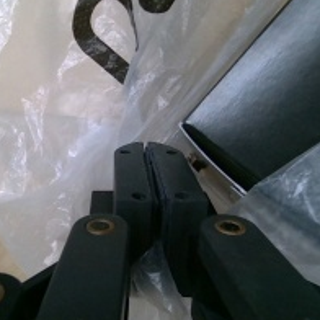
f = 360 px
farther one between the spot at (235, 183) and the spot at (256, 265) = the spot at (235, 183)
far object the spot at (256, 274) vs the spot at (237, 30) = the spot at (237, 30)
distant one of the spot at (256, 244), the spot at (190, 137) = the spot at (190, 137)
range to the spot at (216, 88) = 5in
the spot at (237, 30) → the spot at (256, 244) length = 3in
